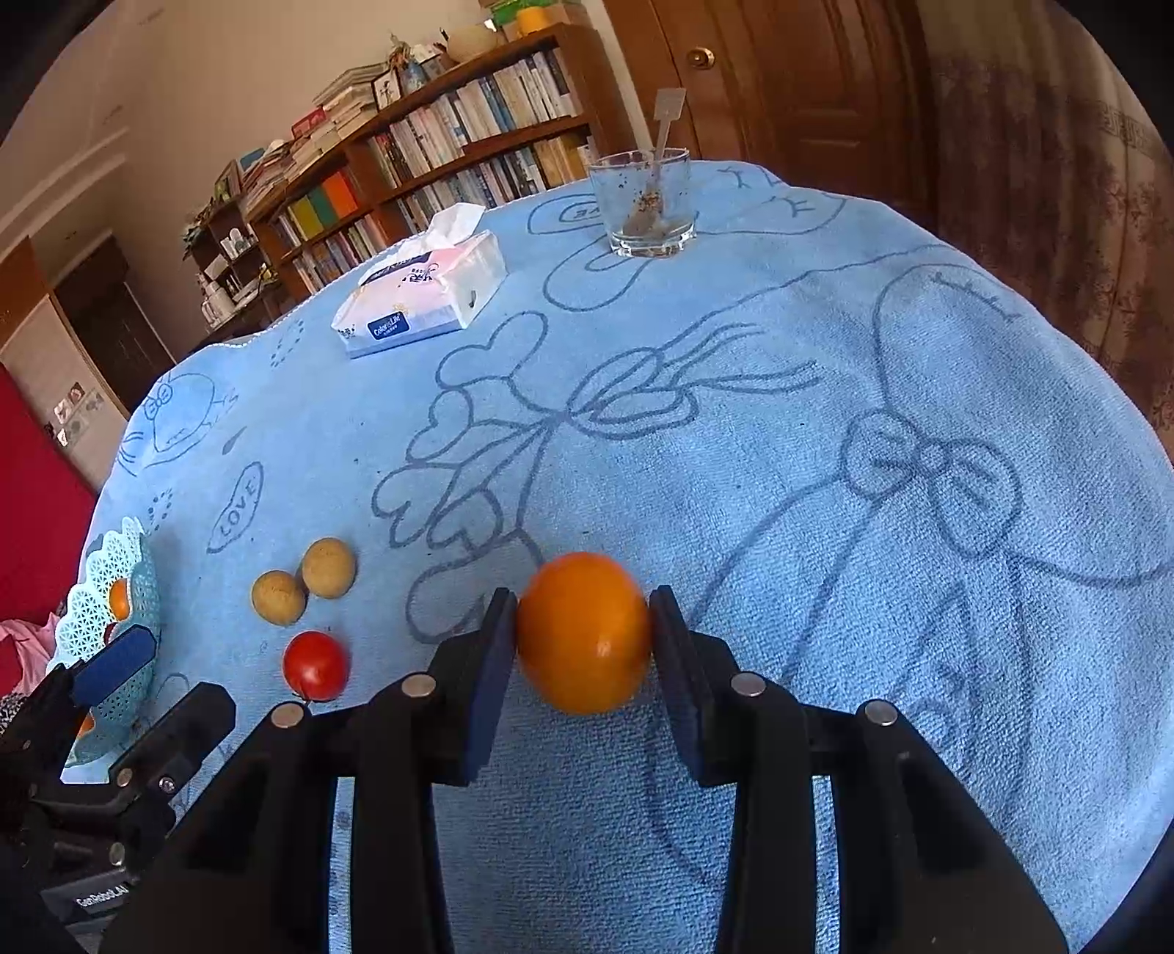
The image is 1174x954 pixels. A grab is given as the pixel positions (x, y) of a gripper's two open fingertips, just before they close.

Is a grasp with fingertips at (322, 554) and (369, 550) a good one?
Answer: Yes

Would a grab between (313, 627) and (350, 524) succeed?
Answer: Yes

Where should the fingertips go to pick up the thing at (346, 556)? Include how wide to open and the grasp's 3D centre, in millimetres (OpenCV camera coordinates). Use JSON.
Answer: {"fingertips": [[309, 617], [366, 531]], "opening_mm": 49, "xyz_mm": [-111, 41, 178]}

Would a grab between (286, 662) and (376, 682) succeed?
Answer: Yes

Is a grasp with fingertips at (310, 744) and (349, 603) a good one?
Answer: Yes

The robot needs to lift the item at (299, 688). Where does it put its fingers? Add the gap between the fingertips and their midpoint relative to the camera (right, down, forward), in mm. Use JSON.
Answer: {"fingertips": [[313, 721], [340, 624]], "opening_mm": 43, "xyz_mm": [-102, 75, 147]}

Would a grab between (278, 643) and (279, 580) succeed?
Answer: Yes

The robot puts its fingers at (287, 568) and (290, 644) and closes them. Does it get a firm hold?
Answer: Yes

